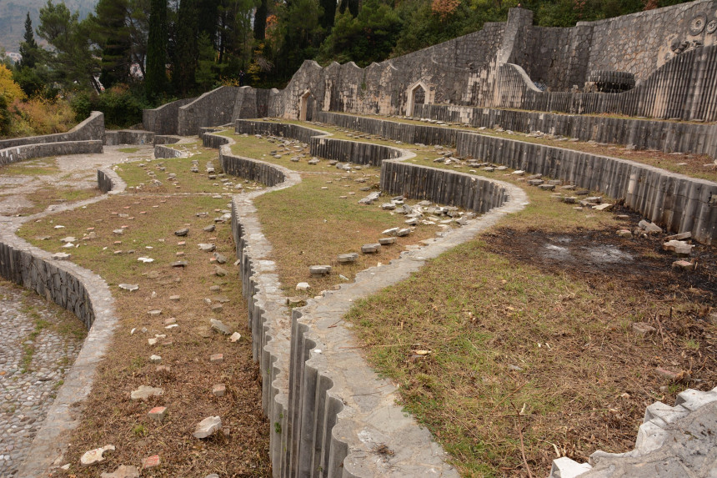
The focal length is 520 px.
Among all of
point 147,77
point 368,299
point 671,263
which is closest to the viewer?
point 368,299

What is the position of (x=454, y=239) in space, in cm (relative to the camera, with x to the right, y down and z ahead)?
(107, 0, 584)

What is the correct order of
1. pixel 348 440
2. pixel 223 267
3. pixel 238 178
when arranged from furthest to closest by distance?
1. pixel 238 178
2. pixel 223 267
3. pixel 348 440

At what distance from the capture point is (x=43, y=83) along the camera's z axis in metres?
31.3

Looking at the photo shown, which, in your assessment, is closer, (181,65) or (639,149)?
(639,149)

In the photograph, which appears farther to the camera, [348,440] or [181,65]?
[181,65]

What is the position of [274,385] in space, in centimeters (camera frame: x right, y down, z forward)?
(-63, 110, 393)

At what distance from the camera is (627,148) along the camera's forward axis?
32.9ft

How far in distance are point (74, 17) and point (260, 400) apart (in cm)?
4464

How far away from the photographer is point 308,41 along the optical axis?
3591 cm

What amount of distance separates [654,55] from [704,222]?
515 inches

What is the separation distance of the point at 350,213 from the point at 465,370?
622 centimetres

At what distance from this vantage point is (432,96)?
70.8ft

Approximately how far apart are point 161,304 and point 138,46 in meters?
35.6

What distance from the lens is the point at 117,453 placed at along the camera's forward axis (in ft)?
13.1

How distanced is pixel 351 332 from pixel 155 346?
2.87 metres

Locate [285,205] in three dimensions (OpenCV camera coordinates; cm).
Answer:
(-130, -59, 934)

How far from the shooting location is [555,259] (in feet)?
17.0

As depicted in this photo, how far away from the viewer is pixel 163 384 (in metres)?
4.88

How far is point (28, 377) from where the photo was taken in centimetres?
571

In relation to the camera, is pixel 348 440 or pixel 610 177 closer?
pixel 348 440

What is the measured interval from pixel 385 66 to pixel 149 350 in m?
19.8

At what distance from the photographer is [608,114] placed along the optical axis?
1280 cm
